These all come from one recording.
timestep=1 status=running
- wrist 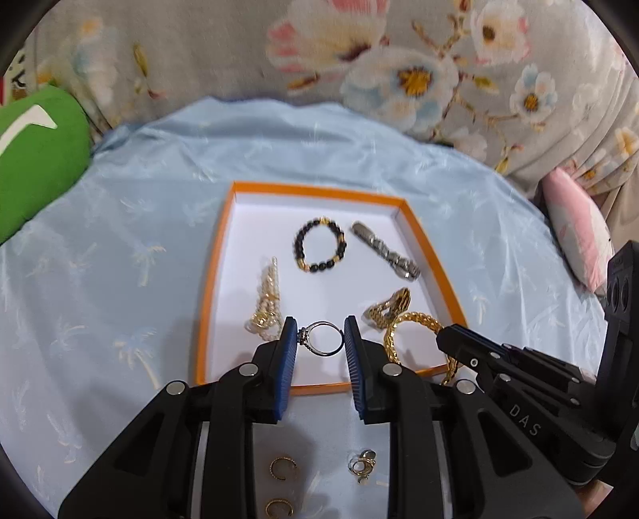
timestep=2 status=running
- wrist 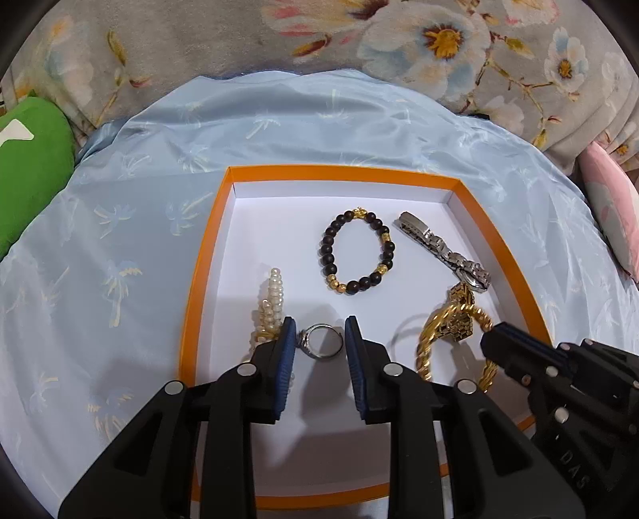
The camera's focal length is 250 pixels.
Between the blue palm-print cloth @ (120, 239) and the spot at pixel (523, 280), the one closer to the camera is the spot at pixel (523, 280).
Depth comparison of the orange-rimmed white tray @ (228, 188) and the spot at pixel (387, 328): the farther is the orange-rimmed white tray @ (228, 188).
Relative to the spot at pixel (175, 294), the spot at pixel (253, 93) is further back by 0.10 meters.
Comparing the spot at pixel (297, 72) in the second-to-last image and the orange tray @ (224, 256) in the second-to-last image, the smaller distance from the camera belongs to the orange tray @ (224, 256) in the second-to-last image.
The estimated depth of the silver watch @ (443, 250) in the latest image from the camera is 0.17 meters.
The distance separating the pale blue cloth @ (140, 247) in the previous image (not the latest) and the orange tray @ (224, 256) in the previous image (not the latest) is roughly 0.09 meters.
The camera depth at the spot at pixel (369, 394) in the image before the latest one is 0.07 meters.
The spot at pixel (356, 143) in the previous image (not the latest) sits 0.34 meters from the camera.
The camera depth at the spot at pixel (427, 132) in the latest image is 0.26 meters.
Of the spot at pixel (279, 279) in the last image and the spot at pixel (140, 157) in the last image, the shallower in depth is the spot at pixel (279, 279) in the last image.
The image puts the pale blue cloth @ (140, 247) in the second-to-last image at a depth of 0.20 meters.
